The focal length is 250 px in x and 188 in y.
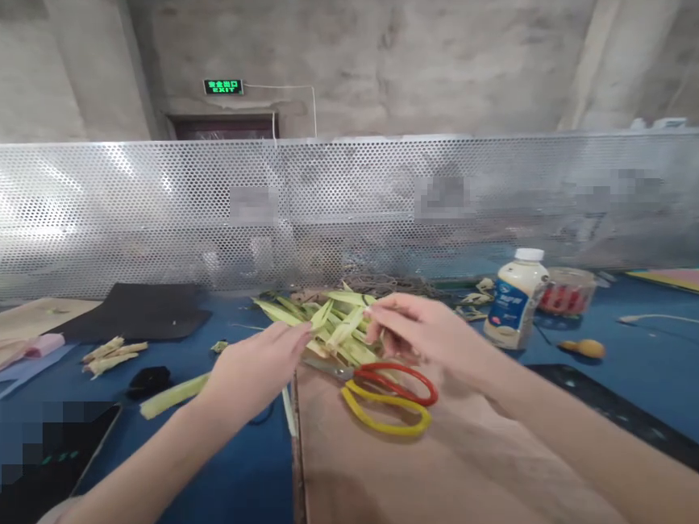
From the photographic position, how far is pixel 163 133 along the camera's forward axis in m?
1.86

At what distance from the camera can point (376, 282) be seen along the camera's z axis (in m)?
0.65

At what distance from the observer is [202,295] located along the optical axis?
59.3 centimetres

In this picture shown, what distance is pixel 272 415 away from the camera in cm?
30.1

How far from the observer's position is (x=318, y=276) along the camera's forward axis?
2.363 ft

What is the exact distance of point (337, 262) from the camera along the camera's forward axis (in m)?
0.73

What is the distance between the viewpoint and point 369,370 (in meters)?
0.39

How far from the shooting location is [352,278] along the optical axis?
0.67m

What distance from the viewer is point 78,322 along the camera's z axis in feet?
1.44
